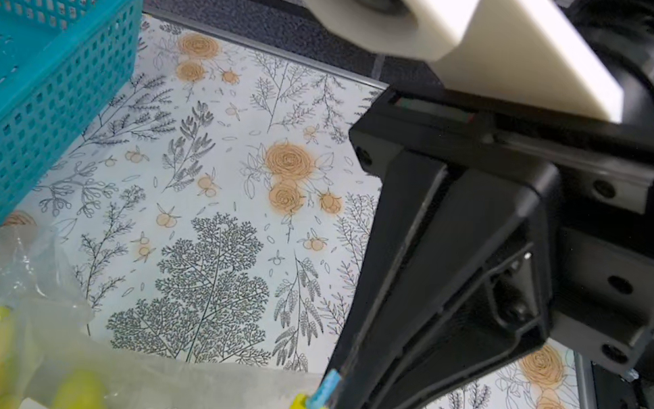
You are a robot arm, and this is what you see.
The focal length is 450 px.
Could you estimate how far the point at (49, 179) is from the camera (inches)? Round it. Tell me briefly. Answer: The point at (49, 179) appears at a camera distance of 14 in.
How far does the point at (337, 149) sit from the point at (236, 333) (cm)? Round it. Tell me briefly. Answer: From the point at (236, 333) to the point at (337, 149) it is 20 cm.
